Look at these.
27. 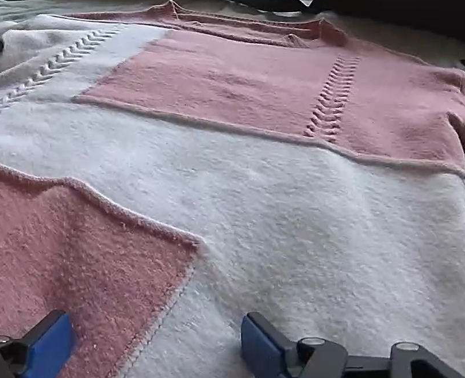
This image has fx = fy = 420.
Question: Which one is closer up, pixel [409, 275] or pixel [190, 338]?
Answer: Pixel [190, 338], I think.

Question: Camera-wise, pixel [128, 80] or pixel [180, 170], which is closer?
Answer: It's pixel [180, 170].

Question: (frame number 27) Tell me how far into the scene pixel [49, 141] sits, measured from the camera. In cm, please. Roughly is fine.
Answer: Looks like 24 cm.

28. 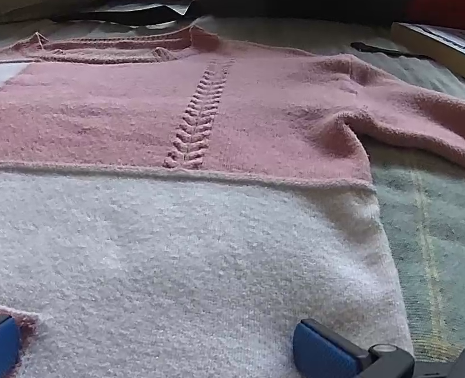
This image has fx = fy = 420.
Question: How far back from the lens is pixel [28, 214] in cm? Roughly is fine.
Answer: About 19 cm from the camera.

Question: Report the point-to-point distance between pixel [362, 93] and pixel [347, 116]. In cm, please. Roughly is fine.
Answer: They're about 9 cm apart.

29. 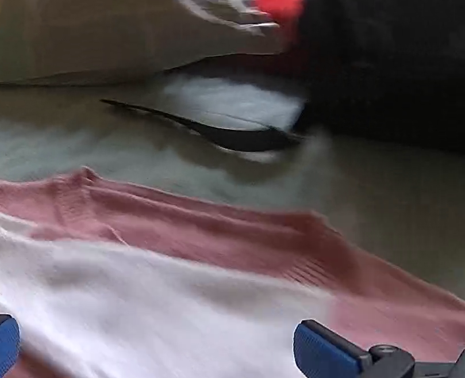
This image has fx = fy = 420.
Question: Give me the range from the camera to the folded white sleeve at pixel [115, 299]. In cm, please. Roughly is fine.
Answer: Estimated at 23 cm.

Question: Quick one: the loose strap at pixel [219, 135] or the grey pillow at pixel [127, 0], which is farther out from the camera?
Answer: The grey pillow is more distant.

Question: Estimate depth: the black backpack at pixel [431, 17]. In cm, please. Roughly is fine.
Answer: Roughly 36 cm.

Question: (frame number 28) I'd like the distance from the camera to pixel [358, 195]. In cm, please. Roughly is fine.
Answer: Depth: 21 cm.

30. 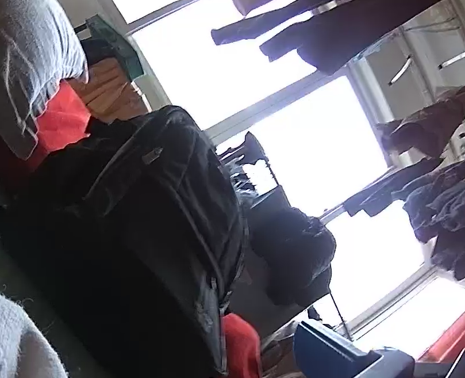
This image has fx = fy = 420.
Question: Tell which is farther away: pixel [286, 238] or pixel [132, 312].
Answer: Pixel [286, 238], it's more distant.

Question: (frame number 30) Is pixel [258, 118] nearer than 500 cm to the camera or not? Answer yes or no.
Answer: yes

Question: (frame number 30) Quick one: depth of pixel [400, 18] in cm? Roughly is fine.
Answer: About 157 cm.

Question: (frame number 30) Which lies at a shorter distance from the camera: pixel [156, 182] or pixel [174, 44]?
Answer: The nearer one is pixel [156, 182].

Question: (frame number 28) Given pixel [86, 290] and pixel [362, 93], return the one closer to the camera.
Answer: That's pixel [86, 290].

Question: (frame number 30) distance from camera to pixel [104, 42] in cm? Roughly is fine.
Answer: 171 cm, roughly.

